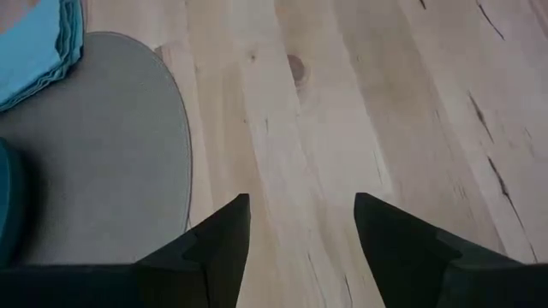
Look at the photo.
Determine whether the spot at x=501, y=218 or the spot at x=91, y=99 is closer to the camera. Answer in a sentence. Of the spot at x=501, y=218 and the spot at x=91, y=99, the one in front from the camera's view is the spot at x=501, y=218.
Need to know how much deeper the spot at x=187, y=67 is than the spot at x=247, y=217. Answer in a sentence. Relative to the spot at x=247, y=217, the spot at x=187, y=67 is further back by 17 cm.
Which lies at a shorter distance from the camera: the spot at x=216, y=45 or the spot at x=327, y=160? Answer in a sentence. Looking at the spot at x=216, y=45 and the spot at x=327, y=160, the camera sits closer to the spot at x=327, y=160.
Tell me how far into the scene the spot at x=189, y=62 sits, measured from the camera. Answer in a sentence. From the viewpoint of this photo, the spot at x=189, y=62 is 26 cm away.
